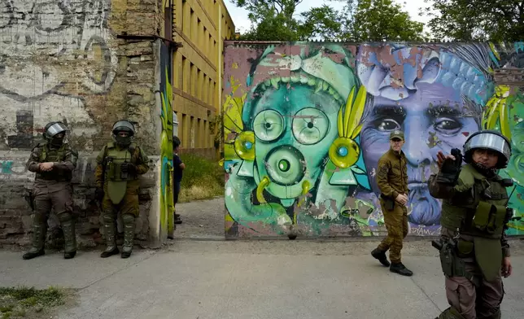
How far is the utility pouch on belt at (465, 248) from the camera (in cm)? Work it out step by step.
Endpoints: (461, 238), (461, 256)
Real size ≈ 14.0 cm
Apparent size = 256 - 238 = 18 px
Focal length ≈ 450 px
Depth = focal length × real size / apparent size = 450 × 14.0 / 18 = 350.0 cm
